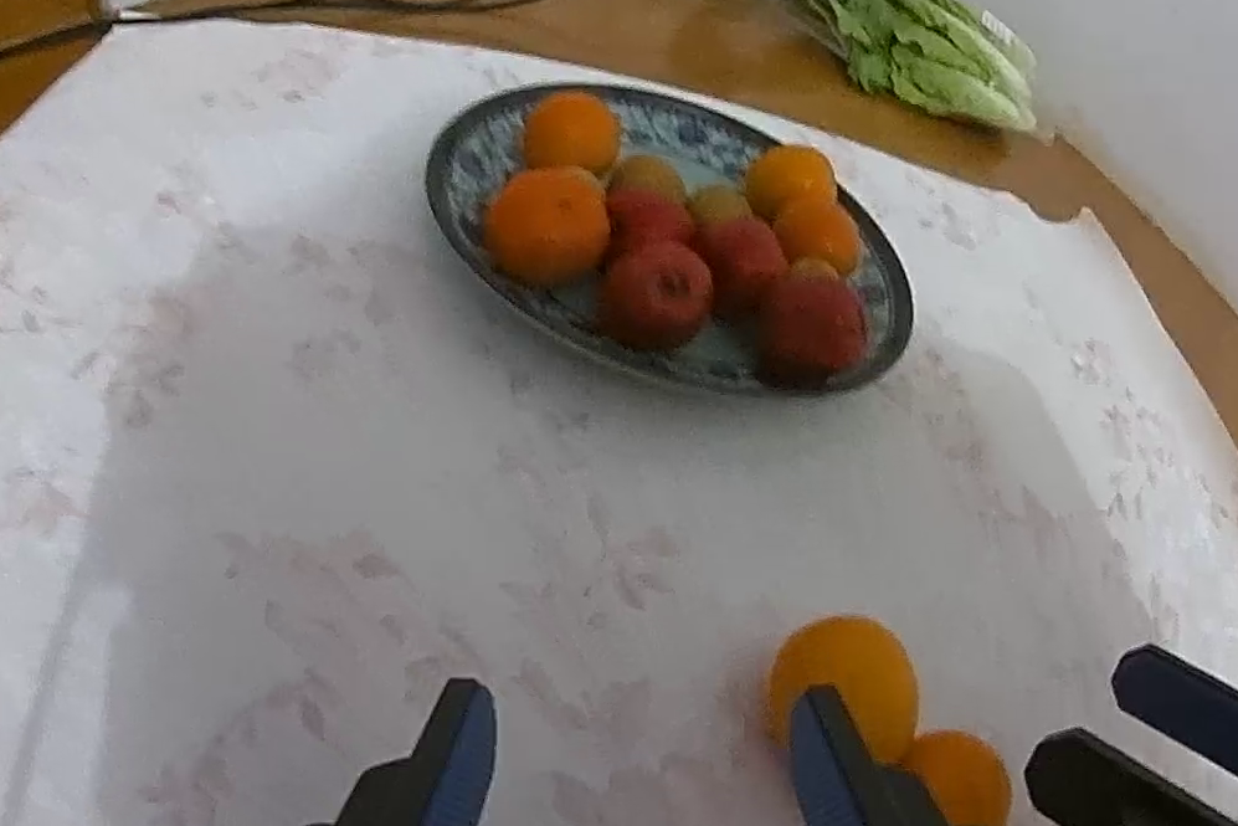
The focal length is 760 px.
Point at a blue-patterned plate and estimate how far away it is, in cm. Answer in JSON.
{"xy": [478, 152], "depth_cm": 24.6}
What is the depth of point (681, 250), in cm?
20.2
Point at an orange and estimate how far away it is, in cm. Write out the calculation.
Position in the image: (546, 230)
Endpoints: (483, 227), (610, 227)
Span in the image = 610 - 483 = 127 px
Actual span: about 3.6 cm
Depth = focal length * actual span / span in the image = 760 * 3.6 / 127 = 21.5 cm
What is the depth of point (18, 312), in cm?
16.4
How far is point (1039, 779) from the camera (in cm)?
12.5
